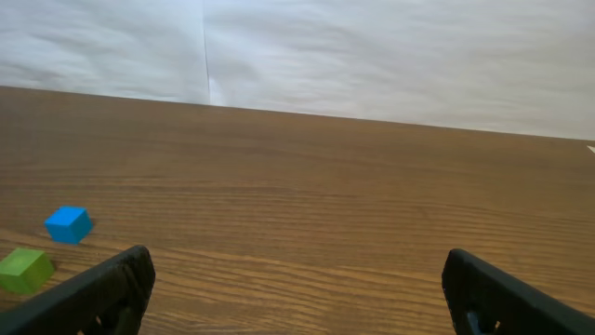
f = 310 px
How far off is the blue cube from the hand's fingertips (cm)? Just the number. 30.3
